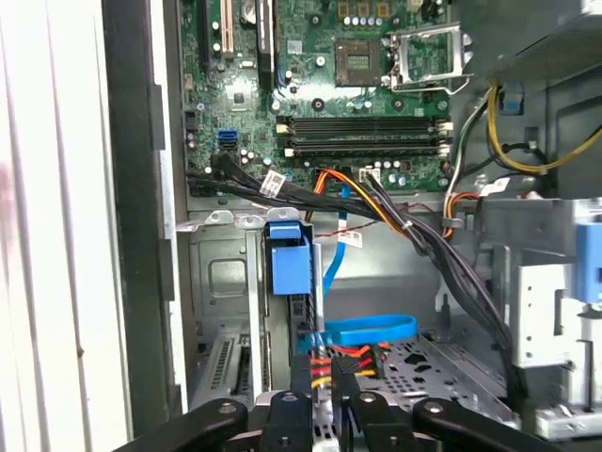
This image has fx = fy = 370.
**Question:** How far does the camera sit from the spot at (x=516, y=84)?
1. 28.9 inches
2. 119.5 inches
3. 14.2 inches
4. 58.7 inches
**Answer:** 3

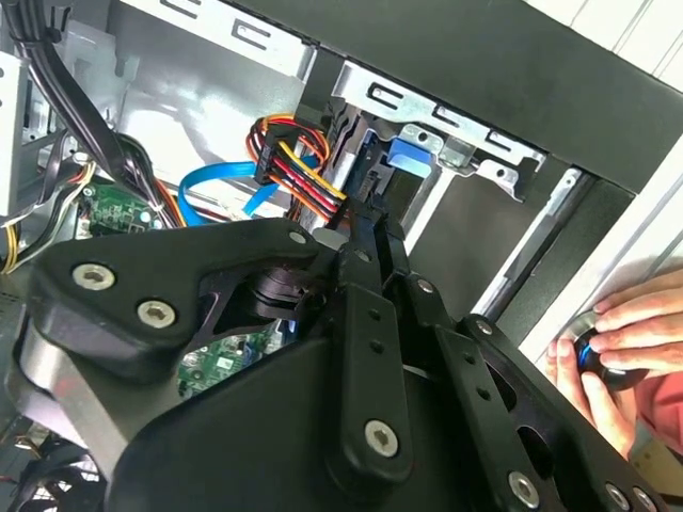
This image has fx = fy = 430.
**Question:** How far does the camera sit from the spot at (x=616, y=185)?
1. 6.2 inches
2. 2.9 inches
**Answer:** 1

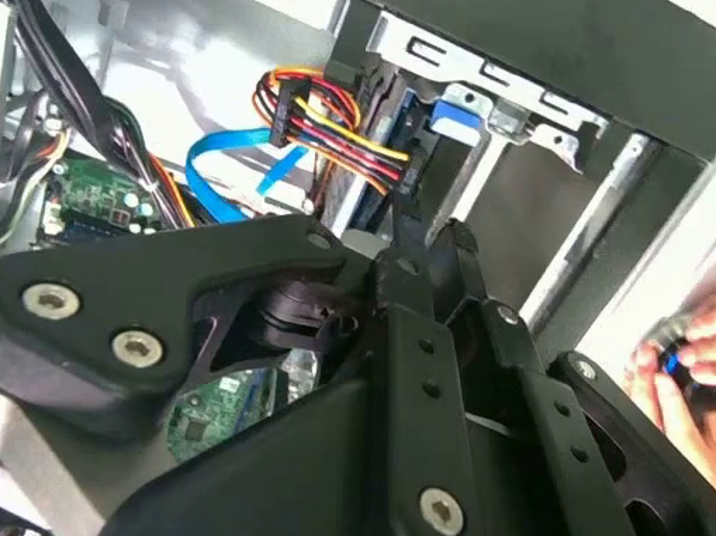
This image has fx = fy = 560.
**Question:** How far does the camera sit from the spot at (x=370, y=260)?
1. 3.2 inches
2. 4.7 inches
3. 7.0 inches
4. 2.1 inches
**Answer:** 2

